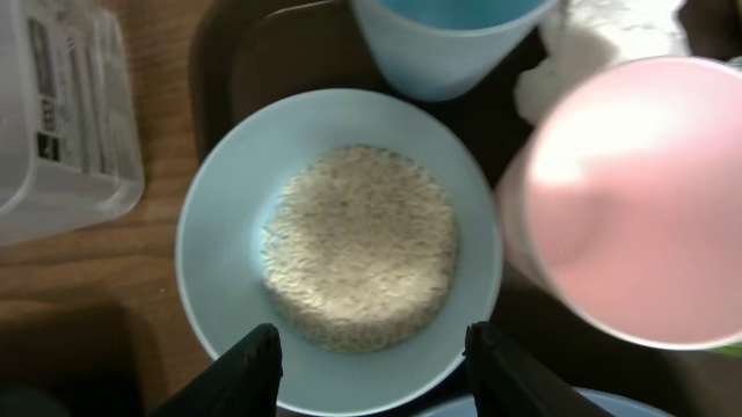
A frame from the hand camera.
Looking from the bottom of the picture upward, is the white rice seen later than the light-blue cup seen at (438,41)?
no
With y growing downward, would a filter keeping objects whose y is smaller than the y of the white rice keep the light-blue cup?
yes
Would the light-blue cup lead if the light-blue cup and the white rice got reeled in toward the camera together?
yes
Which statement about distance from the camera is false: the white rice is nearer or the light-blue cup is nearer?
the white rice is nearer
